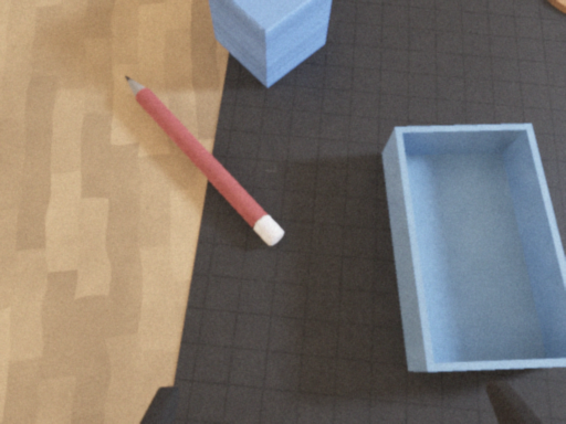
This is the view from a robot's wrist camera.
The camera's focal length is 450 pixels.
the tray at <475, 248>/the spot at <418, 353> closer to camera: spot at <418, 353>
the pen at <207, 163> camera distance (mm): 233
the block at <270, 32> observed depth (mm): 219
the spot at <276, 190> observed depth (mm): 239
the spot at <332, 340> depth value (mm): 214
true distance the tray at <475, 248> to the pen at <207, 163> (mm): 144
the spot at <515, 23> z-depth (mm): 279
